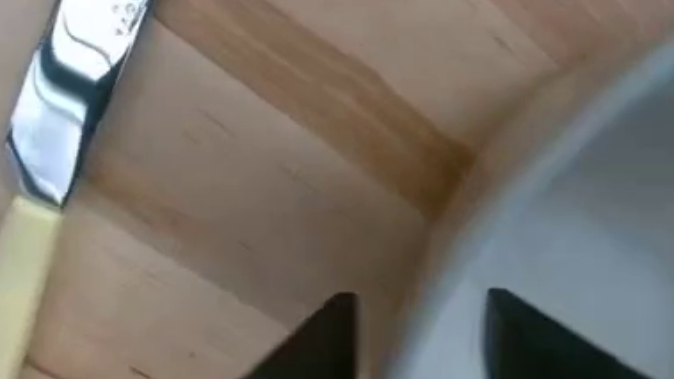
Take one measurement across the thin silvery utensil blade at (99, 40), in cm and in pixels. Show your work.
Real span ≈ 1.5 cm
Edge pixels: (50, 21), (128, 52)
Apparent span = √((128 - 50)² + (52 - 21)²) = 84 px
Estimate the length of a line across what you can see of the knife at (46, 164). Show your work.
Real span ≈ 1.4 cm
Edge pixels: (5, 150), (77, 176)
Apparent span = √((77 - 5)² + (176 - 150)²) = 77 px
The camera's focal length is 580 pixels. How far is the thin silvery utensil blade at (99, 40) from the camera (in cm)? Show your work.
Distance = focal length × real span / apparent span = 580 × 1.5 / 84 = 10.4 cm
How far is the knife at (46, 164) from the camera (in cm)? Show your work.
Distance = focal length × real span / apparent span = 580 × 1.4 / 77 = 10.5 cm
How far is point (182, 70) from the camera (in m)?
0.111
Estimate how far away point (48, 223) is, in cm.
12.0
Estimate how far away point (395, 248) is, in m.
0.131
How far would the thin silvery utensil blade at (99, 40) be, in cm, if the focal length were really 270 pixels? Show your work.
Distance = focal length × real span / apparent span = 270 × 1.5 / 84 = 4.8 cm
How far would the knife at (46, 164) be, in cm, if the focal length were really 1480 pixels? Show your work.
Distance = focal length × real span / apparent span = 1480 × 1.4 / 77 = 26.9 cm
